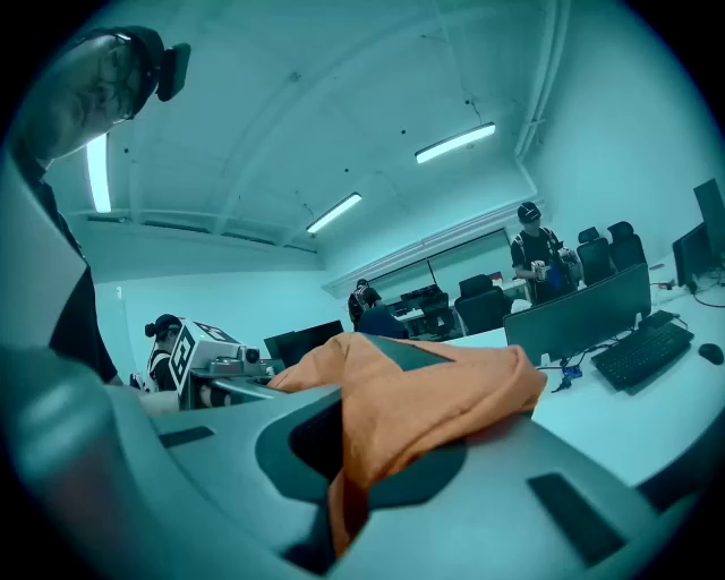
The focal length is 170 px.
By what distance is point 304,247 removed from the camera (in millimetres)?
4166

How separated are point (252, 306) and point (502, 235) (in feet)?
16.211

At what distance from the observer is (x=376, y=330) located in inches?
62.82

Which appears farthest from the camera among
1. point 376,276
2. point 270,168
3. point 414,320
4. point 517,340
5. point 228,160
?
point 376,276

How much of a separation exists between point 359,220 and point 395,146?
1830 mm

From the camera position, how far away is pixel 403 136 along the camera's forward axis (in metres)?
1.993

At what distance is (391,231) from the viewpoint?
11.511 ft

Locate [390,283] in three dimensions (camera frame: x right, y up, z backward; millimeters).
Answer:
(587, 254, -4136)

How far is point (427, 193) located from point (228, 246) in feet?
13.081

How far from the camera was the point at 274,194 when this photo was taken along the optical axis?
2.426 metres

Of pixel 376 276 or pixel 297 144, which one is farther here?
pixel 376 276

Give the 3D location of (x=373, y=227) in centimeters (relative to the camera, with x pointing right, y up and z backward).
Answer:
(15.9, 150.3, -368.1)

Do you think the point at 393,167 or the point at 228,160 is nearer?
the point at 228,160

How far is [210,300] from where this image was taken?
2.072 meters

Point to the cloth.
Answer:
(397, 420)

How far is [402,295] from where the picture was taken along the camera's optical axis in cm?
399.2

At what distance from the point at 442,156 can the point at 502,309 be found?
2.824 metres

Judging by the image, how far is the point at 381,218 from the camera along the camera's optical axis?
357.7cm
